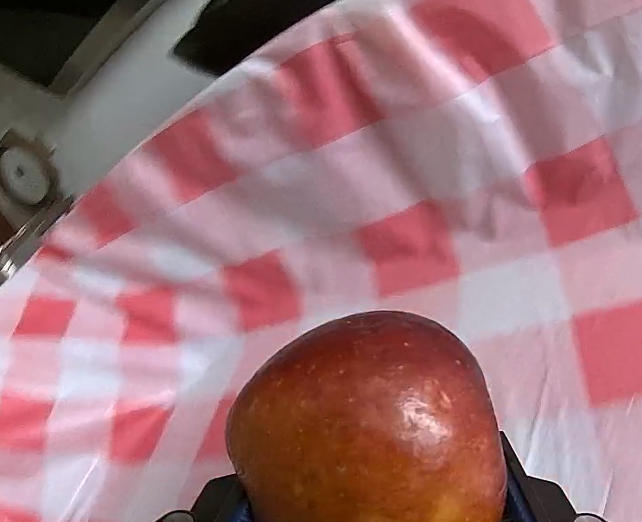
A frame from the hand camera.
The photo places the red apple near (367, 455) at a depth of 2.8 in.
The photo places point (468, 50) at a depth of 7.5 in.
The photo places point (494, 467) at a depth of 2.9 in.
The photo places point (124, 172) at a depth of 11.7 in.
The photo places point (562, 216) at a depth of 8.6 in.
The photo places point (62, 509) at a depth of 10.1 in.
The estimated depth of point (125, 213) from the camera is 12.6 in.
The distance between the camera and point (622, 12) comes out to 5.8 in.
